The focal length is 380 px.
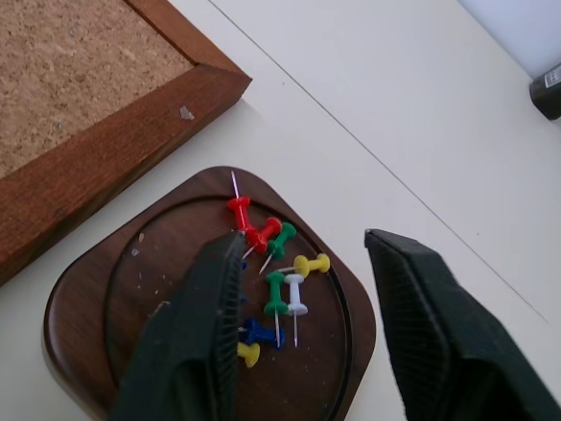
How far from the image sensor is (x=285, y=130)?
7.88 inches

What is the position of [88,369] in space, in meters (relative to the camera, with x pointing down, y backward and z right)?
(0.042, -0.096, -0.051)

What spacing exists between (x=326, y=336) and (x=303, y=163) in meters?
0.090

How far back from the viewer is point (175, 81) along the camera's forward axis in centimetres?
15.1

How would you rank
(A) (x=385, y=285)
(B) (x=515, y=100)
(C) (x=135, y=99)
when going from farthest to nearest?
(B) (x=515, y=100), (C) (x=135, y=99), (A) (x=385, y=285)

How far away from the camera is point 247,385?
0.387ft

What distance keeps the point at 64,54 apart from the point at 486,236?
276 millimetres

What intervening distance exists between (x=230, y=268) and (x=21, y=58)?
0.111 meters

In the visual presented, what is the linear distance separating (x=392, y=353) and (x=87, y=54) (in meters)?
0.147

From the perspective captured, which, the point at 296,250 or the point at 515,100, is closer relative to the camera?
the point at 296,250

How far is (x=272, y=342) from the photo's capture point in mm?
129

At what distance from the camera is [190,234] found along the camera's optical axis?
0.131 metres

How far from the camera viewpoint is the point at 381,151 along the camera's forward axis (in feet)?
0.806

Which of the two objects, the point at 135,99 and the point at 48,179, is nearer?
the point at 48,179

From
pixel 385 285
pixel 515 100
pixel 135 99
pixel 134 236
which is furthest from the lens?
pixel 515 100

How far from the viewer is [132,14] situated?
163 mm

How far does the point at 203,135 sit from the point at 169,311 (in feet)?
0.364

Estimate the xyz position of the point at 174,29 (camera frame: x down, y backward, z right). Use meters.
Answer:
(-0.083, -0.169, -0.049)

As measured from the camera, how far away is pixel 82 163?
4.58 inches

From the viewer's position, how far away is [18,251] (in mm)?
93

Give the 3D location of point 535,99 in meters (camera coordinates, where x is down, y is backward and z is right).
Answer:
(-0.140, -0.473, 0.320)

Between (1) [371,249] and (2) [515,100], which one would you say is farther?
(2) [515,100]

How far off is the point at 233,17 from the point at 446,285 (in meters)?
0.209
